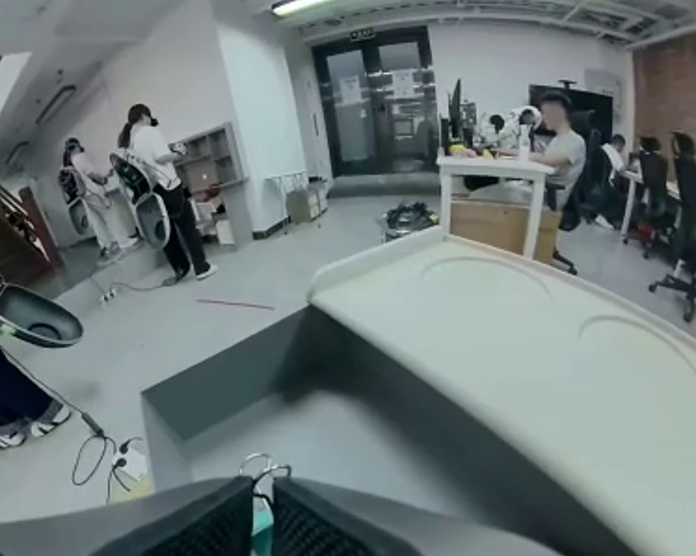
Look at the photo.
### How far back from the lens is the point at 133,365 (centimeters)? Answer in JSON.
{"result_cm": 124.4}

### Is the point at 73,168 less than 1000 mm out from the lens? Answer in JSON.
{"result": false}

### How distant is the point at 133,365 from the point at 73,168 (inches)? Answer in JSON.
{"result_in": 109.7}

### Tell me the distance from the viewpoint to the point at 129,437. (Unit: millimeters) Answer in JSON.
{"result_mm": 802}

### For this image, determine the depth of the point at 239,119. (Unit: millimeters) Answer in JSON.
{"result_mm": 2664}

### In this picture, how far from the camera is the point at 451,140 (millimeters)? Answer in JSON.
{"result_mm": 1866}

